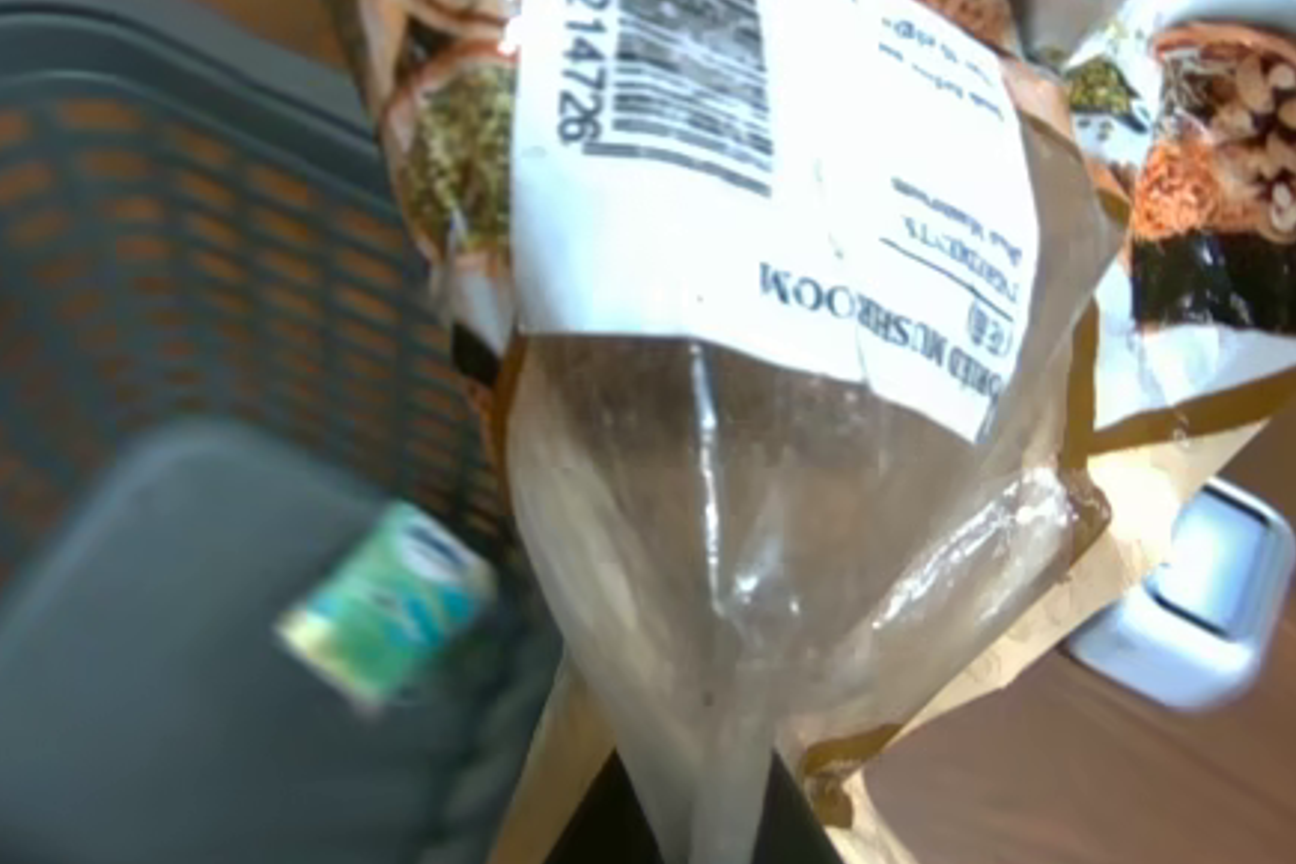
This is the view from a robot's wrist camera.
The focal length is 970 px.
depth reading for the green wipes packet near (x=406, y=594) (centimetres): 39.1
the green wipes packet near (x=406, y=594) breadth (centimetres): 7.4
